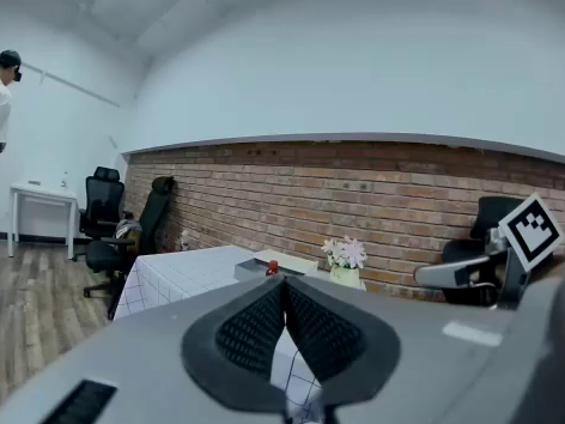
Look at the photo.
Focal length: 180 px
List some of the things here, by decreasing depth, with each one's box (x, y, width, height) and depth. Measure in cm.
1. gray tray: [233, 259, 69, 22]; 71.3 cm
2. white flower pot: [330, 266, 30, 23]; 67.9 cm

